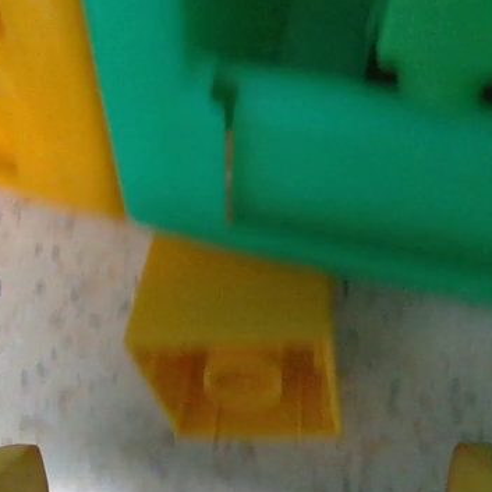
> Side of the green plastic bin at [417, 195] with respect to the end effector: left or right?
right
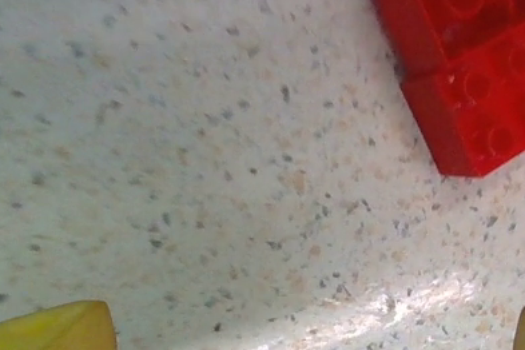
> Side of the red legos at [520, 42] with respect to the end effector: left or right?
right
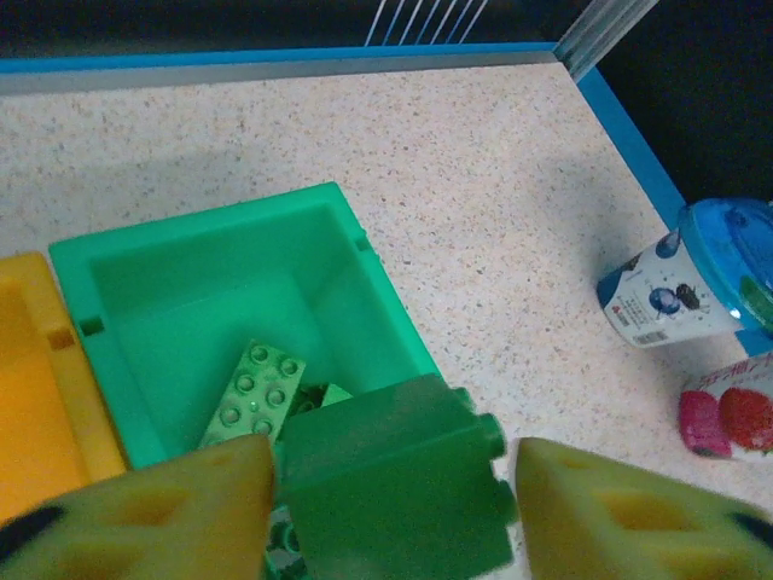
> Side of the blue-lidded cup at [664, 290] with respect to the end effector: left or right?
right
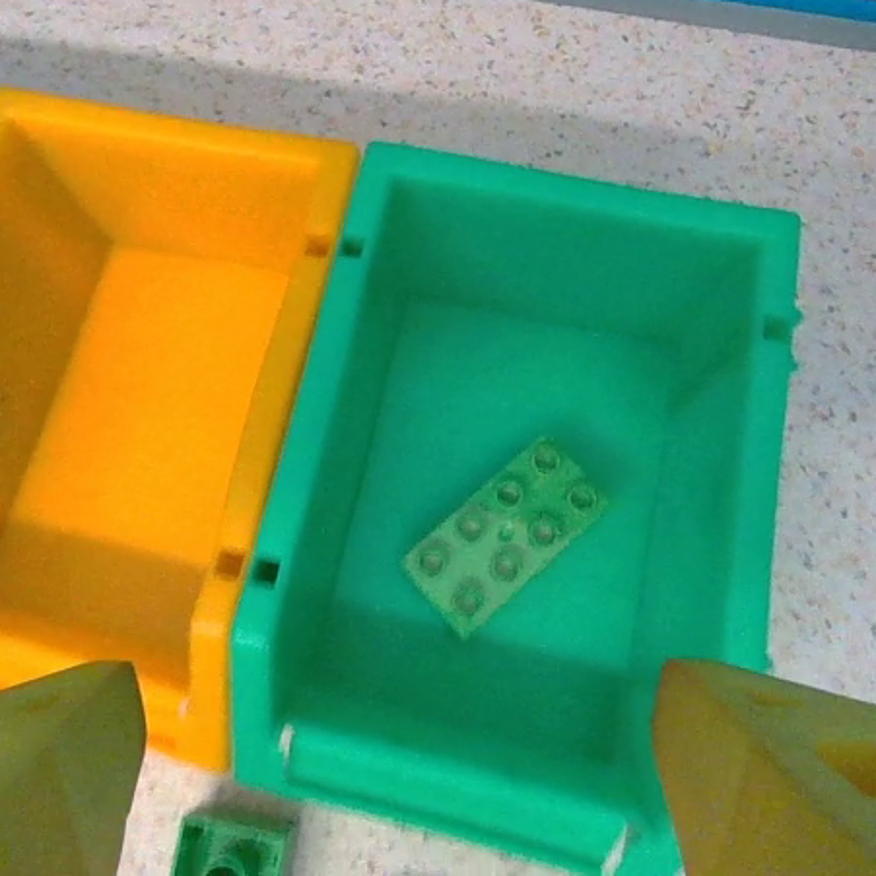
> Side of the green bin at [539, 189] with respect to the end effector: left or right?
right
